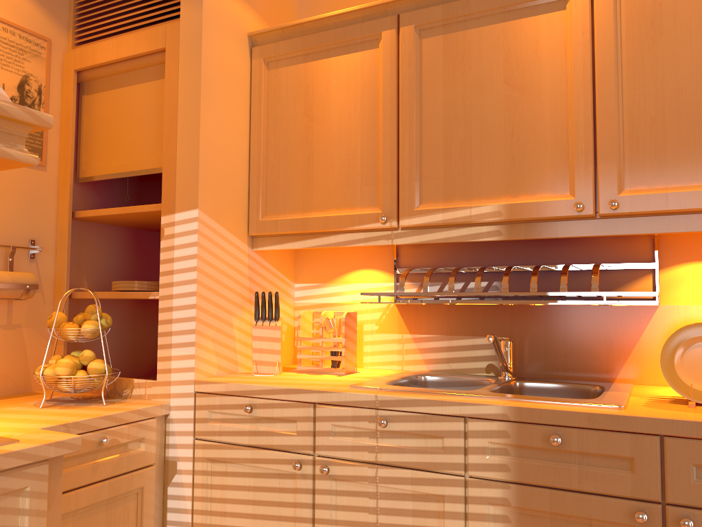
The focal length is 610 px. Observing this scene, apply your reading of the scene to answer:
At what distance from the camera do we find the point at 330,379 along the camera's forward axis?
2012mm

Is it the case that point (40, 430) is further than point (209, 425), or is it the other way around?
point (209, 425)

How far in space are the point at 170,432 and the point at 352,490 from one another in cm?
67

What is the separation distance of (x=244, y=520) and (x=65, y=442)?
2.11ft

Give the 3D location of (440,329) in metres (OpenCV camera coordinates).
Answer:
(0.33, 0.24, 2.23)

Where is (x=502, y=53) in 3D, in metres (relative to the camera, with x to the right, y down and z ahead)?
(0.46, -0.64, 1.86)

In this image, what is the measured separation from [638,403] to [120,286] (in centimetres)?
173

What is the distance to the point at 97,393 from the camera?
217 centimetres

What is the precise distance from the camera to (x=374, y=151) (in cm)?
203

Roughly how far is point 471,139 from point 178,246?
1019 mm

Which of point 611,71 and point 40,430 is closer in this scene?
point 40,430

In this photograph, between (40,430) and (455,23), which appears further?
(455,23)

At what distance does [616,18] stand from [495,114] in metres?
0.41

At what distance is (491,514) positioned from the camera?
1520 millimetres

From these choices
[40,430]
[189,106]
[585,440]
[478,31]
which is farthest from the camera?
[189,106]

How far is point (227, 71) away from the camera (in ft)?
7.10

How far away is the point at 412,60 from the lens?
1981mm

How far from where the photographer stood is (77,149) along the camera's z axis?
2395mm

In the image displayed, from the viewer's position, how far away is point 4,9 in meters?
2.16

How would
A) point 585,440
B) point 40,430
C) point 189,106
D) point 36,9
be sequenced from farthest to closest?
point 36,9, point 189,106, point 40,430, point 585,440

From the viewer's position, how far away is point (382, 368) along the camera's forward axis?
2320 millimetres

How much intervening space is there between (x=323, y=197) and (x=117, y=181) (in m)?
1.03

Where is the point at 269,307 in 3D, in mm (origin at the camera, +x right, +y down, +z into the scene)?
(-290, 157, 2155)
